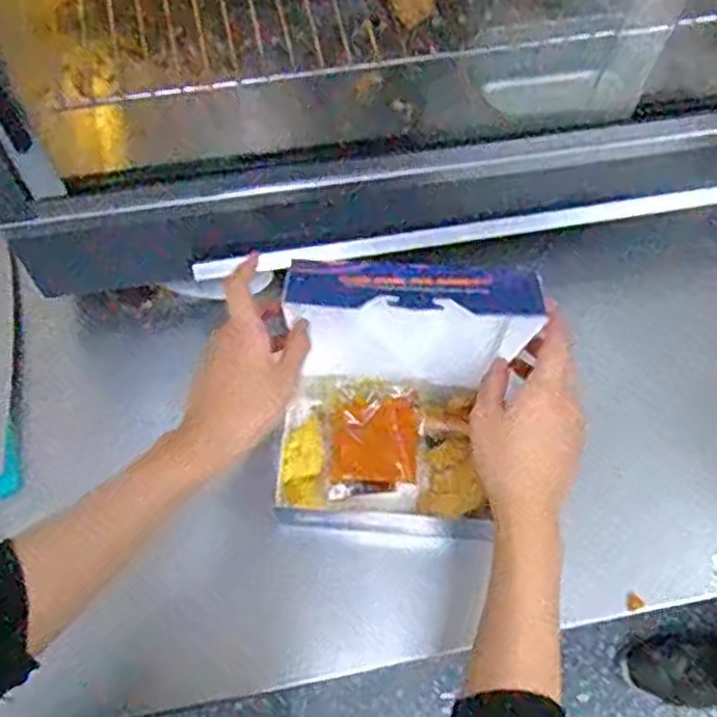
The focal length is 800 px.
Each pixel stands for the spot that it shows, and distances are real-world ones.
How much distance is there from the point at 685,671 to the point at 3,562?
120.8 cm

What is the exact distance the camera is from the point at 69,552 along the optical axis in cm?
45.7

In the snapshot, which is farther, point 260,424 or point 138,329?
point 138,329

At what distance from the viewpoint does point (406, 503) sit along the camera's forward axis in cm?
60.9

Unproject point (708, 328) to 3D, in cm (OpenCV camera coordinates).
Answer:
(34.8, -2.9, 79.9)

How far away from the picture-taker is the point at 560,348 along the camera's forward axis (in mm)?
519

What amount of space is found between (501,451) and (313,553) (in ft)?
0.73

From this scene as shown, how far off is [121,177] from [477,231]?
28.9 centimetres

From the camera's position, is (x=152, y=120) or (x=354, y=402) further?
(x=152, y=120)

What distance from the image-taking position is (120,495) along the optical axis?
47.2cm

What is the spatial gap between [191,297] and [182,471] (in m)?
0.26

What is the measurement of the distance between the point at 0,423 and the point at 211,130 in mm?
326

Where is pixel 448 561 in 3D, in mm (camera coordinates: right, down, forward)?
(72, 163, 636)

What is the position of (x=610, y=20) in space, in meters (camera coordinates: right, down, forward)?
(0.202, -0.271, 0.650)

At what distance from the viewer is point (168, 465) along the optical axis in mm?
482

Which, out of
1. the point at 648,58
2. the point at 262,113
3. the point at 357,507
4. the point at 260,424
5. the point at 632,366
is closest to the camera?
the point at 260,424

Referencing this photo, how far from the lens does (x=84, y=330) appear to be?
2.247 ft

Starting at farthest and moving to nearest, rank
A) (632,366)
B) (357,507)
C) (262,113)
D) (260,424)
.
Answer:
(632,366) > (262,113) > (357,507) > (260,424)

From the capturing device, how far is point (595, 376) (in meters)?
0.85

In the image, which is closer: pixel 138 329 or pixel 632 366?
pixel 138 329

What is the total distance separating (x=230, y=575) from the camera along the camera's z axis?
2.128ft

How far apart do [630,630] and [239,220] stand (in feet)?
3.54

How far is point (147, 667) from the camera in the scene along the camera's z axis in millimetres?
630
